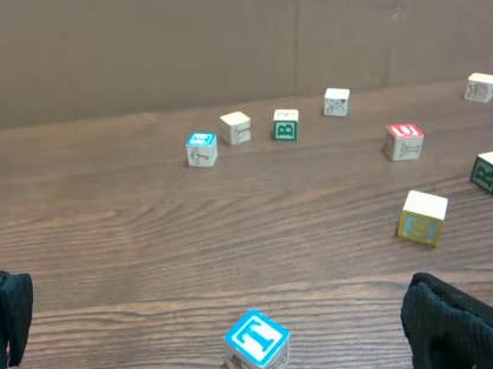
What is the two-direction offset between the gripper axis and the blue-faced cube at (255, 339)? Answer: Right by 3.3cm, down by 12.6cm
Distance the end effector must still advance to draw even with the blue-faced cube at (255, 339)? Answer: 8.7cm
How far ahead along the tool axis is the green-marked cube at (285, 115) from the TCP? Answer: 39.7cm
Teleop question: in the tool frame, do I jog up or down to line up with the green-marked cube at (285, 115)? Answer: Down
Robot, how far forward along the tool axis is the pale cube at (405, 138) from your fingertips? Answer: 31.5cm
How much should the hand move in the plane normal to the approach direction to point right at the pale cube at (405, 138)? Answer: Right by 22.4cm, down by 9.2cm
